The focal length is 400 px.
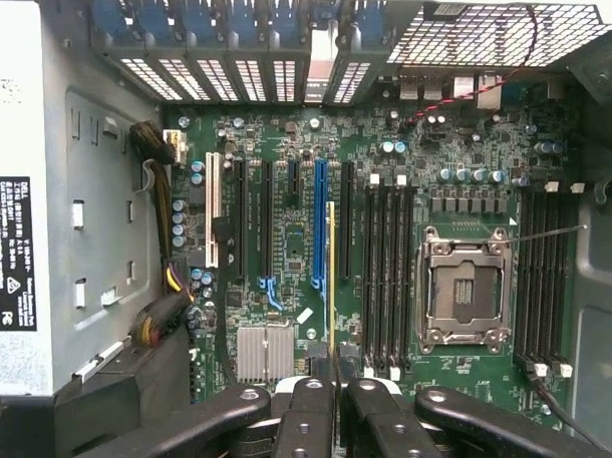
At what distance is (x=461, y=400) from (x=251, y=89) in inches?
8.94

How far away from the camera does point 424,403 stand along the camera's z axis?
98 mm

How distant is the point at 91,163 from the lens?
0.20m

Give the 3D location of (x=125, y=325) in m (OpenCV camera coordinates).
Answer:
(-0.111, 0.059, 0.240)

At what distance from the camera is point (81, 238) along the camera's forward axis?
7.51 inches

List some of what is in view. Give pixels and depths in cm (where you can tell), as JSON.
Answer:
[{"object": "empty processor socket", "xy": [465, 286], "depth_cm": 31.5}, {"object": "ram", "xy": [330, 276]}, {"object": "motherboard", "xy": [283, 164], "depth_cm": 30.7}]

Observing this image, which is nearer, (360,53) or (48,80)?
(48,80)

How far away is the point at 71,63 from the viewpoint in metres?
0.18

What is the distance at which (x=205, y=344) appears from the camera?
1.028 feet

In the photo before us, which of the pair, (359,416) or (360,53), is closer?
(359,416)

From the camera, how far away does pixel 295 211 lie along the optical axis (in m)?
0.31

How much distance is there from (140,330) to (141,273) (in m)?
0.04

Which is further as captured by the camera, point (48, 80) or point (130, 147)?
point (130, 147)

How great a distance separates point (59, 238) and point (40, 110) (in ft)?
0.18

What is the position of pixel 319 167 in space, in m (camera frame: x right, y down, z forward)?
(0.010, -0.046, 0.299)

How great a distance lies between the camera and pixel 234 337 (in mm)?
314

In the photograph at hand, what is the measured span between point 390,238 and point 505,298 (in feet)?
0.34

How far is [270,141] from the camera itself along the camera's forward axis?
30.6 centimetres
